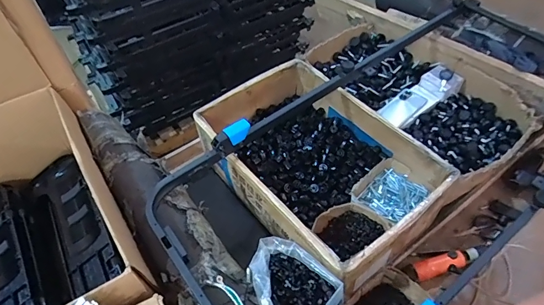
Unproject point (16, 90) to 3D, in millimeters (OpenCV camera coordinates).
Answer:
(-571, -139, 849)

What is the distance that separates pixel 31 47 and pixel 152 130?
44.60 inches

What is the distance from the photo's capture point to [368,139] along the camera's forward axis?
986mm

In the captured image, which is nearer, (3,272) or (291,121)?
(3,272)

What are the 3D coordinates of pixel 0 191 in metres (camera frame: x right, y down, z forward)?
(-0.636, 0.093, 0.893)

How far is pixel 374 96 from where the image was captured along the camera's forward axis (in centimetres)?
113.3

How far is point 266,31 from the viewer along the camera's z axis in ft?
7.855

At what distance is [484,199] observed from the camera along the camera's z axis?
0.974 m

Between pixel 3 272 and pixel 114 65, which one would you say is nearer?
pixel 3 272

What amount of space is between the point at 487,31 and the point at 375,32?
319mm

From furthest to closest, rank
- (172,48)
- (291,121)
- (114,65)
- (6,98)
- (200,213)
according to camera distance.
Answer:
(172,48) > (114,65) > (291,121) > (6,98) > (200,213)

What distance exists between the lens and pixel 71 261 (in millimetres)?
799

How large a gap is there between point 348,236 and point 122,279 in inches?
18.61

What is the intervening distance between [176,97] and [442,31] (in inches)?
53.51

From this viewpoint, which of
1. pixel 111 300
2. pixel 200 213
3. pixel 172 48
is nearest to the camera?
pixel 111 300

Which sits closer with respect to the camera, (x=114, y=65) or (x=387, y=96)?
(x=387, y=96)

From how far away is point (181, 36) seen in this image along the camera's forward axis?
5.849 ft

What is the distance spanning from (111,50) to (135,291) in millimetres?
1145

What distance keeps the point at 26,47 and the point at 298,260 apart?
708 mm

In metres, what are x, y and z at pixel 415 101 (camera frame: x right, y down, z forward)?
(0.396, -0.142, 1.047)

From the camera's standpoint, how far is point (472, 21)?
3.566 ft

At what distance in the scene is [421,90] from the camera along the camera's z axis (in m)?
1.057

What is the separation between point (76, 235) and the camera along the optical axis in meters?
0.837
